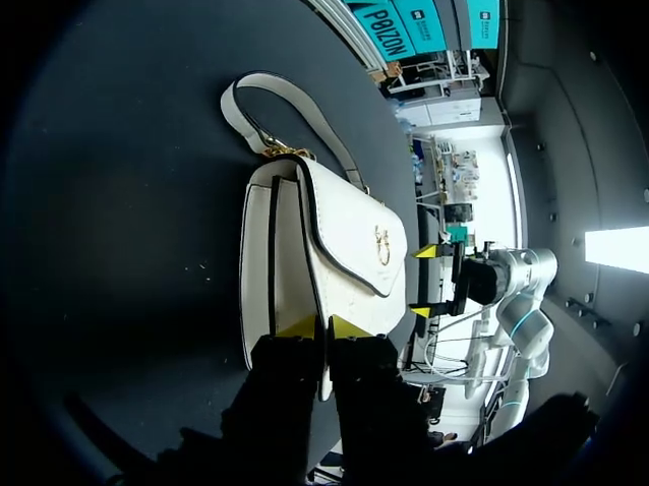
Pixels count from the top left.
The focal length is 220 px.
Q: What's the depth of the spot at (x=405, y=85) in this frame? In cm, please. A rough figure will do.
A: roughly 276 cm
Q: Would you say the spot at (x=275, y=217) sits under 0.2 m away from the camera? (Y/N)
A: Y
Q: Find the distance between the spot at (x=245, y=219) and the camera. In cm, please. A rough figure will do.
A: roughly 13 cm
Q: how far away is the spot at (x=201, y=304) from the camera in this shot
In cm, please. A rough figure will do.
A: roughly 11 cm
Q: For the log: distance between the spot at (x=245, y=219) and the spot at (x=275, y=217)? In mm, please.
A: roughly 23 mm
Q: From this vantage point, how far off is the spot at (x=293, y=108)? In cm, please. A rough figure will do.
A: roughly 18 cm
